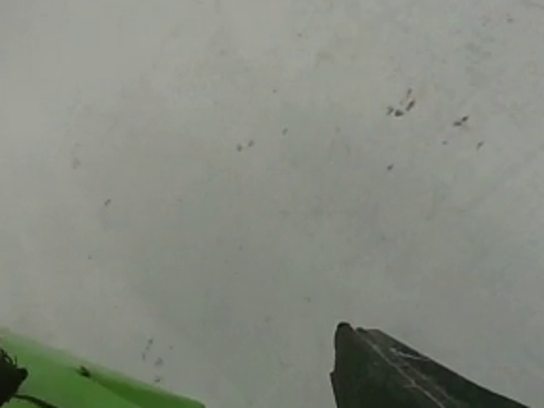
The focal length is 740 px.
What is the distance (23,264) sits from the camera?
437mm

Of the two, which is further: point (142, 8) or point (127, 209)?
point (142, 8)

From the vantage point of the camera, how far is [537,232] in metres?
0.227

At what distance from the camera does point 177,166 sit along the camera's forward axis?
1.183 feet

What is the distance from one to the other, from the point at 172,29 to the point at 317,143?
0.483 feet

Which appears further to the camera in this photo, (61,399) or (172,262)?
(172,262)

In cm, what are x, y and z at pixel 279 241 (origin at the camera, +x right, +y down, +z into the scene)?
(0.2, 1.5, 29.6)

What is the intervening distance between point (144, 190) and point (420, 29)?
0.521 ft

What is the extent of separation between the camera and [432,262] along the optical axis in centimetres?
24.7

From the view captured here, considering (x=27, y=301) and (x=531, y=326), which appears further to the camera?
(x=27, y=301)

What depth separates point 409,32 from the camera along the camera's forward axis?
0.287m

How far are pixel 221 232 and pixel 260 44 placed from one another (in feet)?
0.299

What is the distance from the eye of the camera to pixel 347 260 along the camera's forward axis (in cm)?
27.0

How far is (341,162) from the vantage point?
288 mm

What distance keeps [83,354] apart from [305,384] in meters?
0.145

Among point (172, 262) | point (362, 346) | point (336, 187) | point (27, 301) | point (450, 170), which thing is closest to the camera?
point (362, 346)

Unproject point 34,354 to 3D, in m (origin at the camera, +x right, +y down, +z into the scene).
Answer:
(-0.058, 0.037, 0.175)

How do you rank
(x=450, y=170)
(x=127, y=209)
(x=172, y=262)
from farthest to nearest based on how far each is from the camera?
1. (x=127, y=209)
2. (x=172, y=262)
3. (x=450, y=170)

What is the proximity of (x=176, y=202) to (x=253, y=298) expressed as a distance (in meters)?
0.078

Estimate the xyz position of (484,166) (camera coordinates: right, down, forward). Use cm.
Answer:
(6.6, -1.2, 24.7)

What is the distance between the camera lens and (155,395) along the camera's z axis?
0.650ft

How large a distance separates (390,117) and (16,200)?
288mm

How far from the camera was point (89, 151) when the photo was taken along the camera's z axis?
426 millimetres
